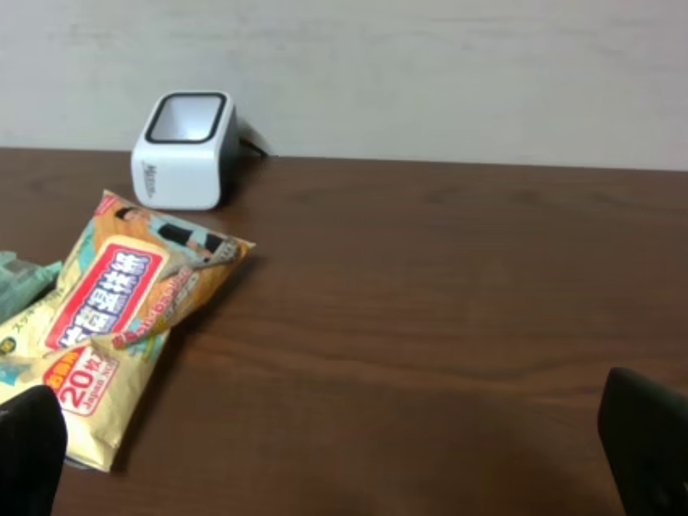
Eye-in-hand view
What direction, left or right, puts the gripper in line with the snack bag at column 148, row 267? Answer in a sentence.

In the photo, the snack bag at column 148, row 267 is found to the left of the gripper.

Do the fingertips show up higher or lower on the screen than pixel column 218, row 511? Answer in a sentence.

In the picture, the fingertips appear higher than pixel column 218, row 511.

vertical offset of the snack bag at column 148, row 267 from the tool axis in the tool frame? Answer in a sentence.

The up/down move of the end effector in its own frame that lines it up with the snack bag at column 148, row 267 is 9.0 centimeters down.

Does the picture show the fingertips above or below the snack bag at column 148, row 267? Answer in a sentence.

In the picture, the fingertips are below the snack bag at column 148, row 267.

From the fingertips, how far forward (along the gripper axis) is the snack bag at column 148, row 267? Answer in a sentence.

Along the tool axis, the snack bag at column 148, row 267 sits beyond the tool tip by 23.0 centimeters.

